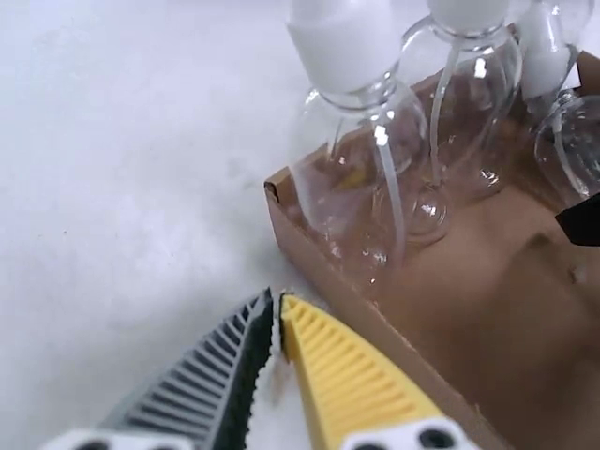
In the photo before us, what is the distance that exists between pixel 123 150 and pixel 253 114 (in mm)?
65

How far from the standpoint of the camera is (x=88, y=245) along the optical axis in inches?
7.14

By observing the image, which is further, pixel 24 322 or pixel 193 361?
pixel 24 322

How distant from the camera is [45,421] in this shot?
152 mm

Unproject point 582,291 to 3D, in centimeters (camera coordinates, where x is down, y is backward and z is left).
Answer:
(2.8, -17.3, -11.8)

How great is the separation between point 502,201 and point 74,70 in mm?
223

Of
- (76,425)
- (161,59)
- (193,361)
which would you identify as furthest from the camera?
(161,59)

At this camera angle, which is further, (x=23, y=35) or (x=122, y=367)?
(x=23, y=35)

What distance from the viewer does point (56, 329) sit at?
0.166 meters

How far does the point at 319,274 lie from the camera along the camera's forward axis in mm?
154

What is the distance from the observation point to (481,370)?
16.1 cm

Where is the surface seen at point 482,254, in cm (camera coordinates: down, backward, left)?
(1.4, -18.1, -8.1)

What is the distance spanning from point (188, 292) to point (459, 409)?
109mm

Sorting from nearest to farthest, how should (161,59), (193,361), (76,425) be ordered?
1. (193,361)
2. (76,425)
3. (161,59)

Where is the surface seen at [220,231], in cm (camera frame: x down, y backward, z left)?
(0.4, -18.5, 3.1)

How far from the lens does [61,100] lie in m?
0.215

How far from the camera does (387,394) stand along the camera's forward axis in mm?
87

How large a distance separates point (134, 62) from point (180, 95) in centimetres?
3.4

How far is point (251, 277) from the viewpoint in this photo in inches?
6.92

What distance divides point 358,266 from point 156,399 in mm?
106

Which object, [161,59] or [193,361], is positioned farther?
[161,59]

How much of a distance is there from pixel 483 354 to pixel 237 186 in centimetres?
12.3

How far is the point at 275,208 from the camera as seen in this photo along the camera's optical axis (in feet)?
0.495
